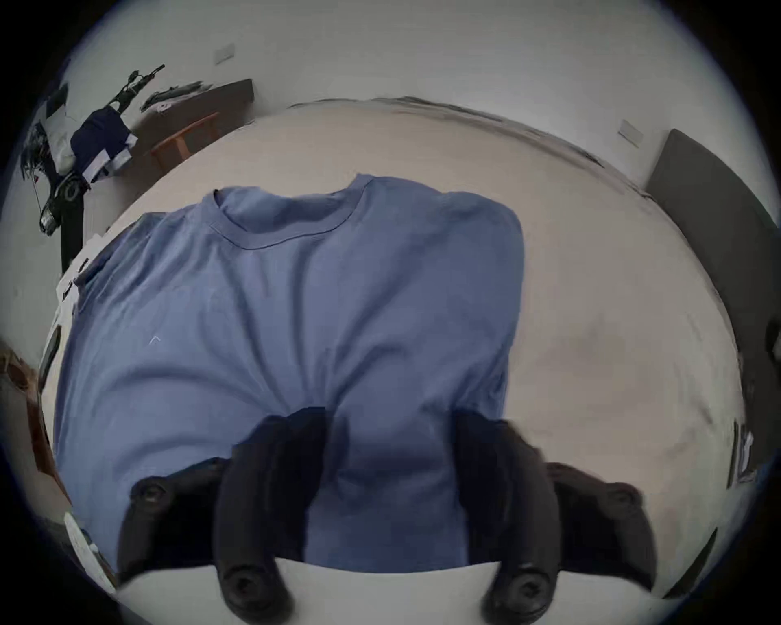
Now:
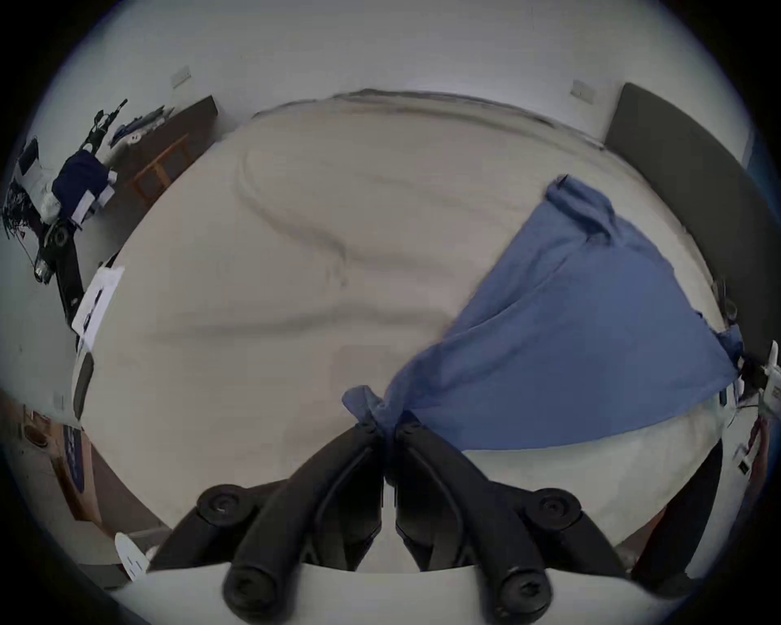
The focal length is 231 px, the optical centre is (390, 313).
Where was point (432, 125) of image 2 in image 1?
[482, 139]
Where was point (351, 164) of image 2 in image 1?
[382, 161]
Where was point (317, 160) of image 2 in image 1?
[341, 151]
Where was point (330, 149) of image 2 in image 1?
[359, 143]
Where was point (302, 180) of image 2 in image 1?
[314, 170]
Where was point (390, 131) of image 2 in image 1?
[434, 135]
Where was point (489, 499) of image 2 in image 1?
on the gripper
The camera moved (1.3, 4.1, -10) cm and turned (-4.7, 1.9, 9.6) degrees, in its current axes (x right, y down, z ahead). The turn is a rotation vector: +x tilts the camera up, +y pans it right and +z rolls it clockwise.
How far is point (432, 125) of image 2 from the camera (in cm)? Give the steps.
In image 1: (482, 139)
Lens distortion: too large to triangulate
Depth ≈ 46.5 cm
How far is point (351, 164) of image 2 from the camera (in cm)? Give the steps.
In image 1: (382, 161)
Lens distortion: too large to triangulate
Depth ≈ 35.5 cm
